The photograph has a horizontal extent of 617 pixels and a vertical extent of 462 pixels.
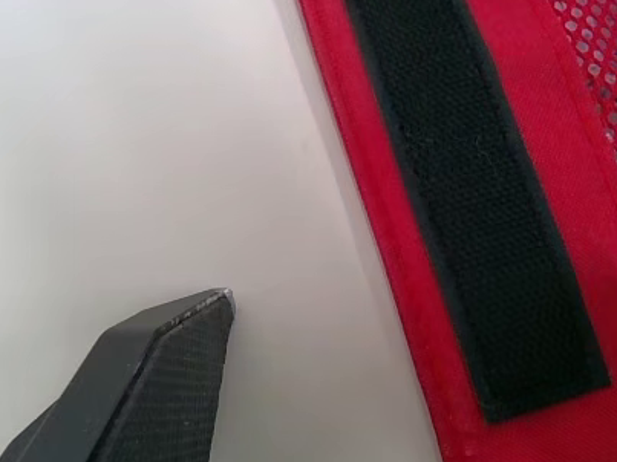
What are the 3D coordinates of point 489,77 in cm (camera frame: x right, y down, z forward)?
(3.5, -3.0, 11.4)

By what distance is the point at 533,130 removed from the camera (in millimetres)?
111

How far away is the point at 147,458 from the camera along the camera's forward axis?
7.0cm

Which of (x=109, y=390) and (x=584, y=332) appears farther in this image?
(x=584, y=332)

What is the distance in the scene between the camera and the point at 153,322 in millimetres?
81

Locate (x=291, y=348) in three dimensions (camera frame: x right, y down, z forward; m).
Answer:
(-0.003, 0.020, 0.101)

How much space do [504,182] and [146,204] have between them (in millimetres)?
63

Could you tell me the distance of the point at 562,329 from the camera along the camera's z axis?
99mm

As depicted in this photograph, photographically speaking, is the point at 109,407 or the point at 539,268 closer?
the point at 109,407

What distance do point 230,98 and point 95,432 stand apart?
6.8cm

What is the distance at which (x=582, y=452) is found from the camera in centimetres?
9.5

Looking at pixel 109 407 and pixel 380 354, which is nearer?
pixel 109 407

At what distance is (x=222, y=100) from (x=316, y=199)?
0.083 feet

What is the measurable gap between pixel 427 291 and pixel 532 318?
0.73 inches

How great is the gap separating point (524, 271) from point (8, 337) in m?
0.084

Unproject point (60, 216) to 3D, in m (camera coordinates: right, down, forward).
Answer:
(-0.040, -0.002, 0.103)

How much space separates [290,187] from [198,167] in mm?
16

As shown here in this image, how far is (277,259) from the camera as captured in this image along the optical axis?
0.348 feet

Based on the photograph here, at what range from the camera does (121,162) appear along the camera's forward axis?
0.353ft

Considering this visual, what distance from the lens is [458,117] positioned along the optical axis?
0.363 feet

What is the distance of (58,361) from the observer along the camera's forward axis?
0.096 meters
